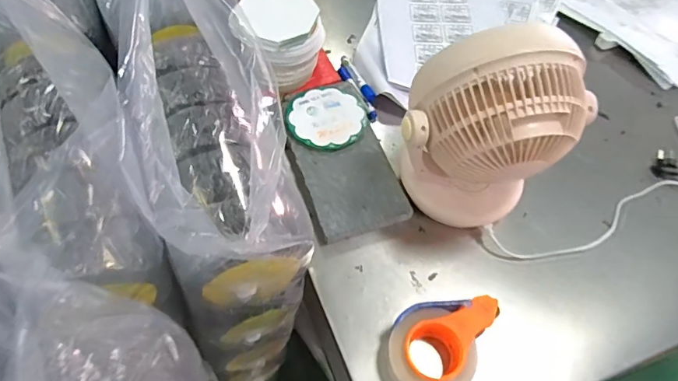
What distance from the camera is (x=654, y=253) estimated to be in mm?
832

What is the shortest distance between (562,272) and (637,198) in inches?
8.38

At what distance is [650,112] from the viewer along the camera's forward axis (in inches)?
39.11

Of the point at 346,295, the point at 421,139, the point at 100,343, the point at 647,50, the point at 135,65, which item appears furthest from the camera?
the point at 647,50

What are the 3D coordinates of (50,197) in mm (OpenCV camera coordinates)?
(-393, 10, 662)

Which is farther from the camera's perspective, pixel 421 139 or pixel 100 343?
pixel 421 139

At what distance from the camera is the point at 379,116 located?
36.81 inches

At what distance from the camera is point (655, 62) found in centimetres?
104.6

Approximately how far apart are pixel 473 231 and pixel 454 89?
295 millimetres

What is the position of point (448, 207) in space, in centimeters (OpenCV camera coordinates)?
(17.5, 2.8, 79.6)

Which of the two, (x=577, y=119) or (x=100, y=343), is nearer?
(x=100, y=343)

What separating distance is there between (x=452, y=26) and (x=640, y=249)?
56.5 centimetres

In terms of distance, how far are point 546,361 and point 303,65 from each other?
63.1cm

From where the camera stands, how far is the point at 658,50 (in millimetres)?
1060

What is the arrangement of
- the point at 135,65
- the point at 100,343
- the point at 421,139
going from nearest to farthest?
the point at 100,343
the point at 135,65
the point at 421,139

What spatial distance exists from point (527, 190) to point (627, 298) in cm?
22.5

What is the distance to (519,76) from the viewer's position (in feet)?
1.972

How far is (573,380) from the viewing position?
28.75 inches

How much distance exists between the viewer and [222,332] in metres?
0.838

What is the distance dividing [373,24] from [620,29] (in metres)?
0.533

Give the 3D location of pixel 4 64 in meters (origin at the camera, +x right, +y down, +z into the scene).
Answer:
(-0.565, -0.213, 0.819)

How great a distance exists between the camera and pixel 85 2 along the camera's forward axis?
0.915 m
